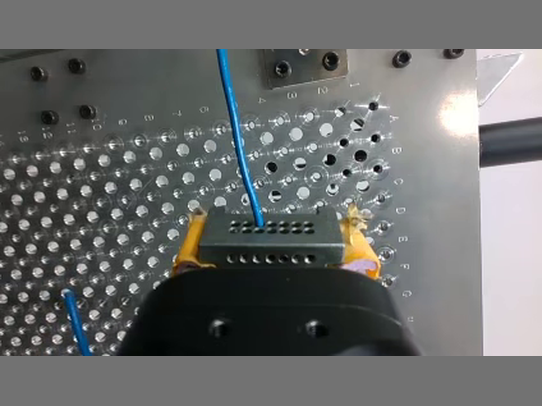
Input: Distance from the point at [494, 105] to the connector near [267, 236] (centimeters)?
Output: 23.4 cm
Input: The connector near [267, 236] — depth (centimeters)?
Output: 11.2 cm
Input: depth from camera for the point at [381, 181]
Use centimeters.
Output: 25.4 cm
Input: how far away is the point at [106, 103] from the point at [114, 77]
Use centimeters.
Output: 1.9 cm
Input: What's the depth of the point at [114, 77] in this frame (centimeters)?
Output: 26.4 cm
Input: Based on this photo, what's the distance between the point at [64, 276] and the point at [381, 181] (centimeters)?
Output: 25.4 cm
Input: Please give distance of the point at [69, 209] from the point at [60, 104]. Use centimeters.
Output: 7.7 cm
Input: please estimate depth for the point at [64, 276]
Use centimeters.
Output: 30.7 cm
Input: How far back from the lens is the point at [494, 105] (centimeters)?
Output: 26.7 cm
